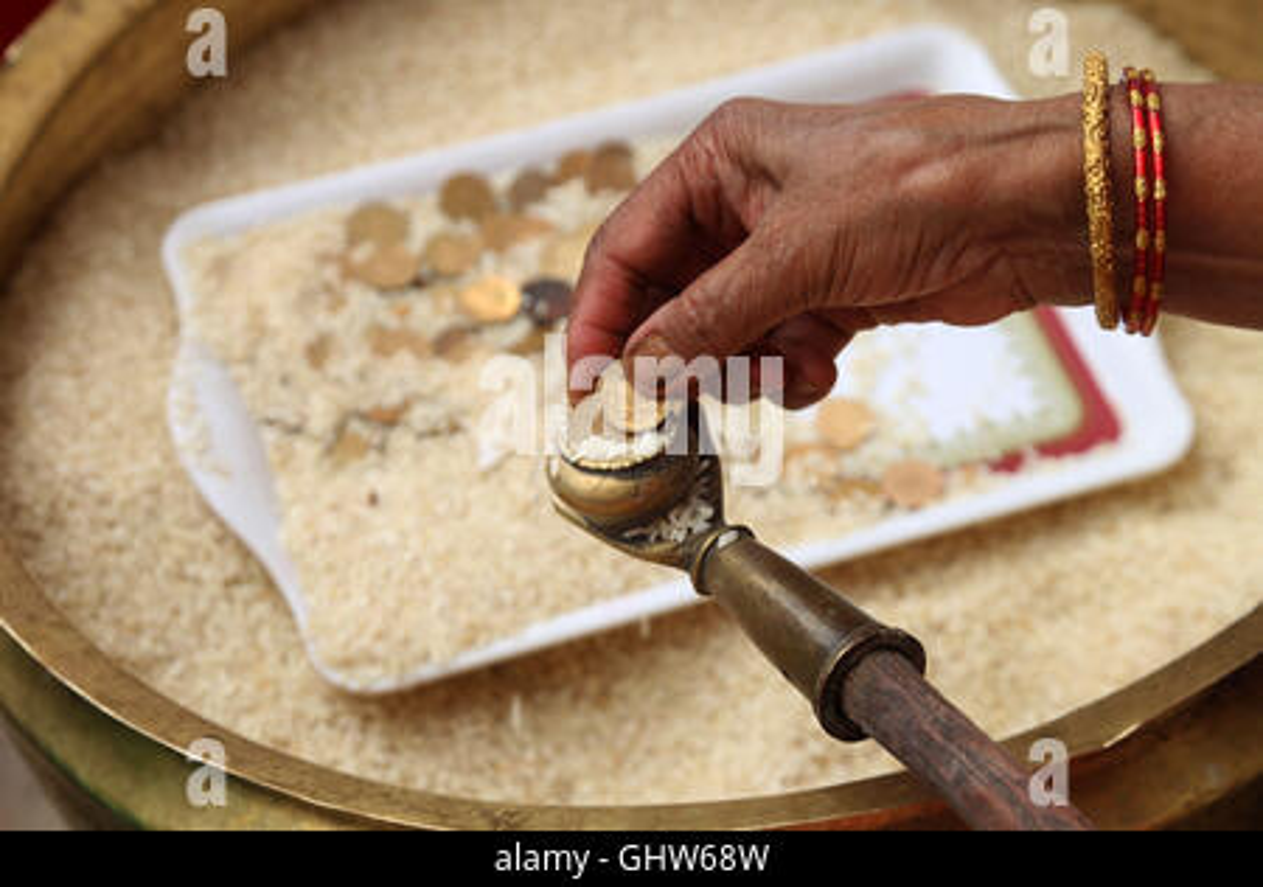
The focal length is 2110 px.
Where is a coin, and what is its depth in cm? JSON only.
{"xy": [385, 268], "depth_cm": 71.1}
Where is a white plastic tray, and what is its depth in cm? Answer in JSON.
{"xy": [669, 113], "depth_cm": 74.8}
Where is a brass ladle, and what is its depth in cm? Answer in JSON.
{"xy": [801, 621], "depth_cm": 47.8}
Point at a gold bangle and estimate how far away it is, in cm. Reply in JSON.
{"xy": [1098, 186], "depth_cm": 50.2}
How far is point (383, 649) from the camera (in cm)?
62.8
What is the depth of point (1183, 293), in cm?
53.1
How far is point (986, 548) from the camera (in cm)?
66.8
